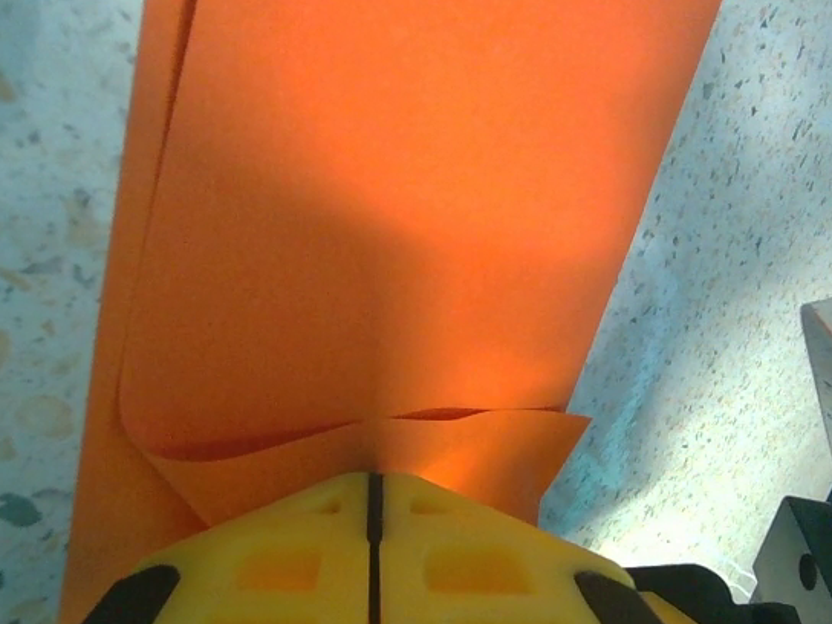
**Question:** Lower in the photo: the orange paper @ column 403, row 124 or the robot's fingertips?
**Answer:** In the photo, the robot's fingertips appear lower than the orange paper @ column 403, row 124.

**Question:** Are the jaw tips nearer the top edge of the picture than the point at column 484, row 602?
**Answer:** Yes.

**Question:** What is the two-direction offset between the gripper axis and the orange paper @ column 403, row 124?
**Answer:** You'd move 0.3 cm to the right and 5.7 cm up.

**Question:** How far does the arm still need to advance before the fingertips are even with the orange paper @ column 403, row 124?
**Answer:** 0.8 cm from the fingertips.

